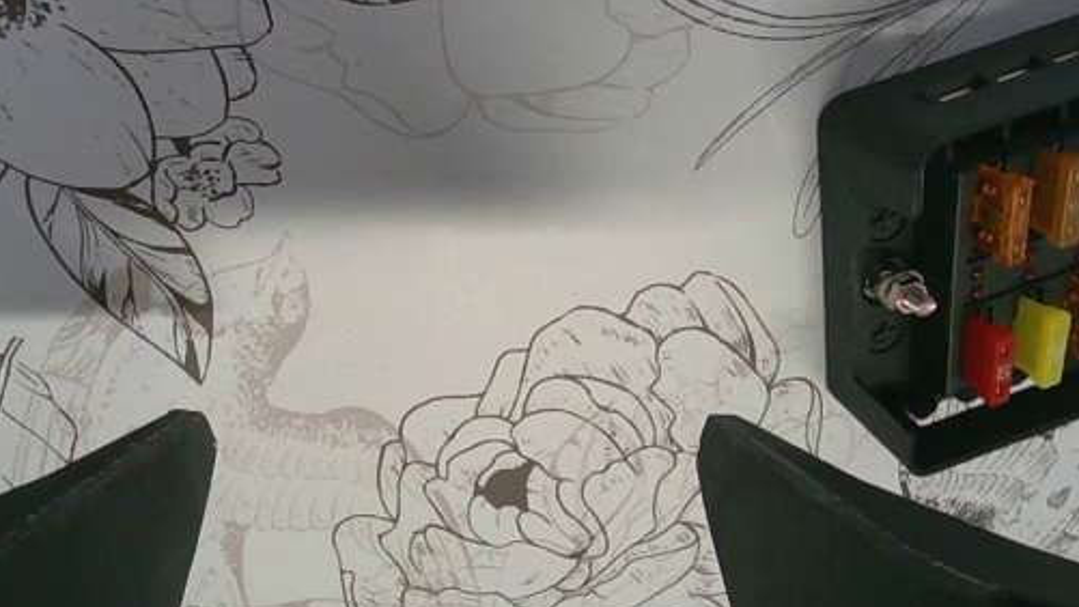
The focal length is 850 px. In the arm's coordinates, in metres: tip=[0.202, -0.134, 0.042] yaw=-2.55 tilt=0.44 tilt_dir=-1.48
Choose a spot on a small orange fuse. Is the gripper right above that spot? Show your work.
Small orange fuse: pixel (1004, 190)
Spot straight below the gripper: (393, 327)
Gap right in the picture ≈ 0.115 m
Gap up in the picture ≈ 0.033 m
Picture right, in the arm's axes = (cos(yaw), sin(yaw)) = (cos(-2.55), sin(-2.55)) = (-0.830, -0.558)
Picture up, in the arm's axes = (-sin(yaw), cos(yaw)) = (0.558, -0.830)
Move = gap right * picture right + gap up * picture up = 0.115 * (-0.830, -0.558) + 0.033 * (0.558, -0.830) = (-0.077, -0.092) m
Goal = tip + move = (0.202, -0.134) + (-0.077, -0.092) = (0.125, -0.226) m
Distance to move = sqrt((-0.077)^2 + (-0.092)^2) = 0.120 m
Lined up (within 0.02 m)? 0.120 >= 0.02, so no
